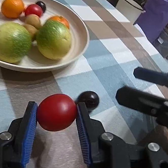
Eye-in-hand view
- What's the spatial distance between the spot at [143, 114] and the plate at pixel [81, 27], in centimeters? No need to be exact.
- approx. 18 centimeters
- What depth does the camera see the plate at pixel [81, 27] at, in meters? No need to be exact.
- approx. 0.26 meters
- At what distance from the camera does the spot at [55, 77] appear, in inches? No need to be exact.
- approx. 8 inches
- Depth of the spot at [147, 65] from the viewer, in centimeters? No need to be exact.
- approx. 33 centimeters
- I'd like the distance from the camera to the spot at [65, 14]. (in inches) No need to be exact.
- approx. 11 inches
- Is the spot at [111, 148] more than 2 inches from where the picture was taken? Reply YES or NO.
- YES
